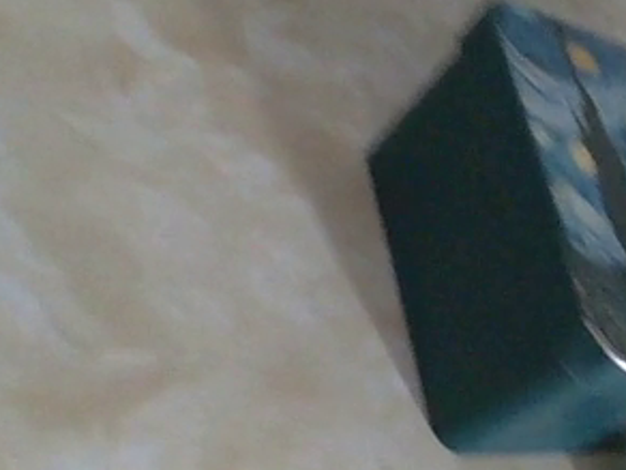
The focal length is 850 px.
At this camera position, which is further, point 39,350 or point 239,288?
point 239,288

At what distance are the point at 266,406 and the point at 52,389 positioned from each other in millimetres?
59

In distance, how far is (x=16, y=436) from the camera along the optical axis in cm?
20.1

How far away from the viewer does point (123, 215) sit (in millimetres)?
251

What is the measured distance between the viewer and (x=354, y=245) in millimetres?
291

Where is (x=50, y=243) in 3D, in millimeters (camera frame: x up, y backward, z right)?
(-3, -235, -71)

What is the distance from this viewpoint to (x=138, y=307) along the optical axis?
0.776 feet

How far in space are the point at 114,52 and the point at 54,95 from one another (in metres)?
0.031

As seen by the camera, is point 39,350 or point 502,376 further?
point 502,376

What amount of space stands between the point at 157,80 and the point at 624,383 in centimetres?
17.5

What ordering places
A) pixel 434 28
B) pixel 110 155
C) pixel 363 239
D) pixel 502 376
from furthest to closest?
pixel 434 28
pixel 363 239
pixel 110 155
pixel 502 376

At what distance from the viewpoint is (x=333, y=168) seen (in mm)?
307

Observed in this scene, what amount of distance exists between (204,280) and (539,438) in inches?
4.58

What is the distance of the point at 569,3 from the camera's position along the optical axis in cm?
47.3

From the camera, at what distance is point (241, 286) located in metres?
0.258

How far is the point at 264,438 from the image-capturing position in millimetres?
233

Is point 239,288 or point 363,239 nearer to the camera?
point 239,288

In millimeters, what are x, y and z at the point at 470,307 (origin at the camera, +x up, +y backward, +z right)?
(-22, -253, 48)

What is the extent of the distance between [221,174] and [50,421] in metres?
0.102

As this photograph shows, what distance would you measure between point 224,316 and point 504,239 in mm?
85

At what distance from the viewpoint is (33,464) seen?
199 mm

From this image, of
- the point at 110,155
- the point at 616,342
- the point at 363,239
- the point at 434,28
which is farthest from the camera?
the point at 434,28

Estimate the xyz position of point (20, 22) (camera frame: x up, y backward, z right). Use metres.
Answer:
(0.064, -0.273, -0.089)
